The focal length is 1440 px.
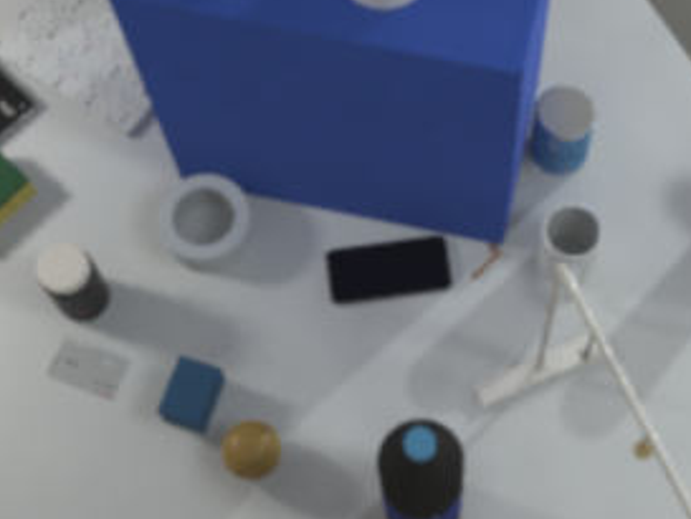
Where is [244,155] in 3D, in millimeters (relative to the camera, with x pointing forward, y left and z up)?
(1699, 118, 122)

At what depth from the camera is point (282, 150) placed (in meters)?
1.658

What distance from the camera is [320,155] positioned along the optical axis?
164.5cm

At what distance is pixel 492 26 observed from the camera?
1.374 metres

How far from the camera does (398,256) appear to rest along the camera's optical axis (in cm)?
176.0

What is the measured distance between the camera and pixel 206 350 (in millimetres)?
1740

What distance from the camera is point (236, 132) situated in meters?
1.643

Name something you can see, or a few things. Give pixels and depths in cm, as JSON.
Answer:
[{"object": "can", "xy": [563, 130], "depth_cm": 169.6}, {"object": "card", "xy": [87, 368], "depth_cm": 174.1}]

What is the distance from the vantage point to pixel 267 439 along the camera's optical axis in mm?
1637

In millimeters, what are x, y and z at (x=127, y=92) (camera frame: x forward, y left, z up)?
(1860, 278, 214)

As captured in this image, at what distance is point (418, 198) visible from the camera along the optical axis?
1692mm
